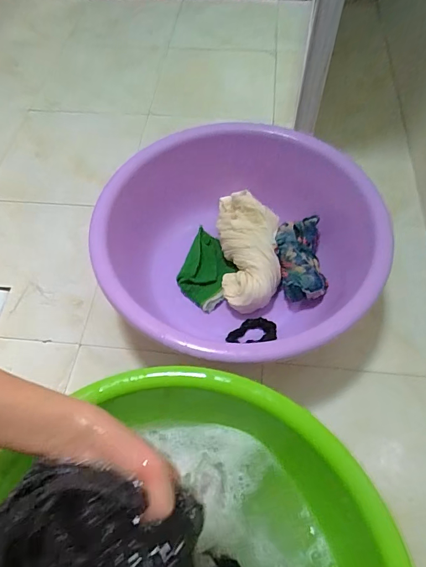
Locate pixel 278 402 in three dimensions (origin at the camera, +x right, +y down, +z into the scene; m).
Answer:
(0.072, 0.132, 0.446)

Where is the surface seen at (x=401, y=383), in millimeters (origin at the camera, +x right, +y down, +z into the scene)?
(284, 151, 607)

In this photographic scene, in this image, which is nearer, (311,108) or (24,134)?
(311,108)

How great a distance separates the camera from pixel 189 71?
1.072m

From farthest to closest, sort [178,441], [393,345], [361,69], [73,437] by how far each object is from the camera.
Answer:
1. [361,69]
2. [393,345]
3. [178,441]
4. [73,437]

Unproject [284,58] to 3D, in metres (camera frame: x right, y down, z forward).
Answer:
(0.190, -0.596, 1.069)

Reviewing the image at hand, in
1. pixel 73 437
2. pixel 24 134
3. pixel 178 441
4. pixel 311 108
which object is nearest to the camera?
pixel 73 437

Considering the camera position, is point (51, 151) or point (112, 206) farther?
point (51, 151)

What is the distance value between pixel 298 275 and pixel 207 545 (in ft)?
1.285

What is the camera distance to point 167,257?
76.8cm

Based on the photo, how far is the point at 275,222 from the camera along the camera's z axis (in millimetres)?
711

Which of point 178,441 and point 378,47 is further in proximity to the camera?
point 378,47

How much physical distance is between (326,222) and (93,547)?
567 mm

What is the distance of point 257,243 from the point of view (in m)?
0.665

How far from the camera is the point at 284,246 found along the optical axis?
670 millimetres

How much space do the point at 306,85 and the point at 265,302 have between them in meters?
0.433

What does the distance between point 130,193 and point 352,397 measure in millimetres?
486

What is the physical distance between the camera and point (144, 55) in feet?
3.425

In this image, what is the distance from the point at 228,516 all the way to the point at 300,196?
50.7 cm

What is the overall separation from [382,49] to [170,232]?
0.797 meters

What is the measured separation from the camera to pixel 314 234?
695 mm

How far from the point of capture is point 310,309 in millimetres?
674

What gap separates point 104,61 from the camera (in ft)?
3.282
